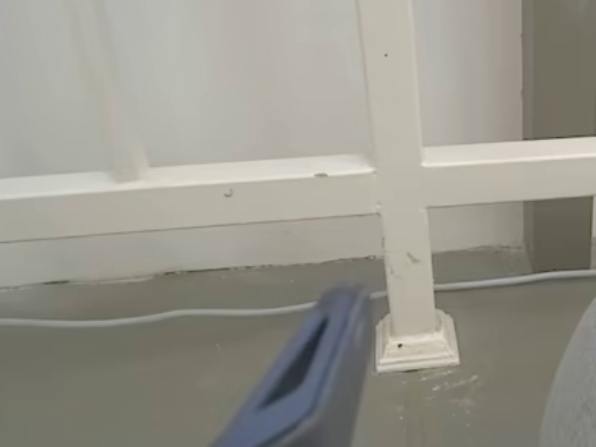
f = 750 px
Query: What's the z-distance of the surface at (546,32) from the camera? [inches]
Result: 28.1 inches
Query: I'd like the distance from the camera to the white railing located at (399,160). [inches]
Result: 22.9 inches
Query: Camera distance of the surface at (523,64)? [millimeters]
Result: 777 millimeters
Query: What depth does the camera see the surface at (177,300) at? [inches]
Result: 32.6 inches
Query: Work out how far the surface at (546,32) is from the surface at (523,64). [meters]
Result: 0.066 meters
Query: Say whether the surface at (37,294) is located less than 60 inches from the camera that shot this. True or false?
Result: true
